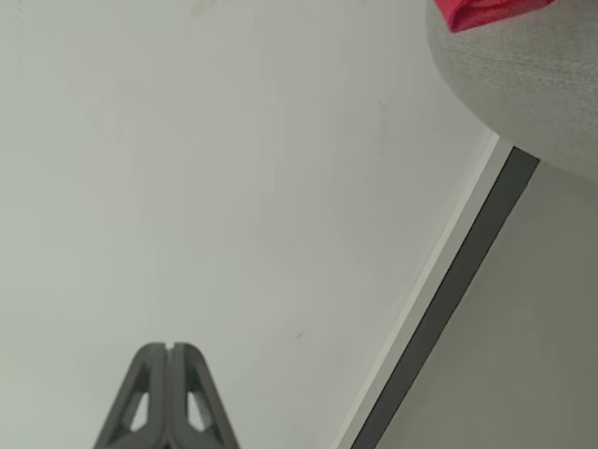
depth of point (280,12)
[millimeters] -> about 561 mm
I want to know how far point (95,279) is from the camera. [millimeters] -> about 598 mm
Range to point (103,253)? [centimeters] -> about 59.1 cm
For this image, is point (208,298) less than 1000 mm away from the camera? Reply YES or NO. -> YES
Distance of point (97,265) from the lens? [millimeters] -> about 593 mm
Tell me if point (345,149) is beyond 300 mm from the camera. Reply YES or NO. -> YES
